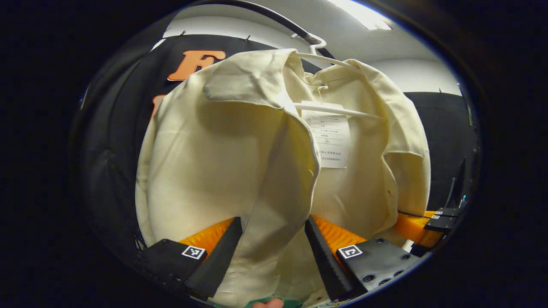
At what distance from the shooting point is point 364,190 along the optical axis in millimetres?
123

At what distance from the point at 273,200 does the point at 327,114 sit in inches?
4.67

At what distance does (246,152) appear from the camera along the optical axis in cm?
12.1

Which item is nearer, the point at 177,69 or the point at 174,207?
the point at 174,207

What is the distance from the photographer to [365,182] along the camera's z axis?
0.124 metres

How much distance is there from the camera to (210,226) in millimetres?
102

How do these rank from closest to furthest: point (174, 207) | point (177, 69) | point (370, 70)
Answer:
point (174, 207) < point (370, 70) < point (177, 69)

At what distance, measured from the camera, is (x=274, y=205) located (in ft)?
0.395

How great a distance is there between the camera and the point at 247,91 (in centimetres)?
9.8

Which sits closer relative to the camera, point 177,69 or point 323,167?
point 323,167

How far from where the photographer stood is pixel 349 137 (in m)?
0.136

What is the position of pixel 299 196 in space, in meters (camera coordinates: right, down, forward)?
(0.024, 0.041, 0.117)

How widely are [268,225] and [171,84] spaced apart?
741 mm

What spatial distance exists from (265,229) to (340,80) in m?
0.235

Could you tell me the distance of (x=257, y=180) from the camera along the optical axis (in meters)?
0.122

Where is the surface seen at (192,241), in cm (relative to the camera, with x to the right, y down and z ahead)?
(-6.2, 7.5, 7.2)

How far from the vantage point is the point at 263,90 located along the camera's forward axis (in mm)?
96

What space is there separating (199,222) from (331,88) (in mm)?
243

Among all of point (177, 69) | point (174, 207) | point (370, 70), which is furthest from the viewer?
point (177, 69)

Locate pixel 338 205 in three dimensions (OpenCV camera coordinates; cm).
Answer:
(7.1, 6.1, 12.8)

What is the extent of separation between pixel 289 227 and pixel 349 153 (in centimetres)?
10.9

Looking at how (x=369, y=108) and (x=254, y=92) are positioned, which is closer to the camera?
(x=254, y=92)

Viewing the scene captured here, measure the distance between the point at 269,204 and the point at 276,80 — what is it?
12.7 centimetres
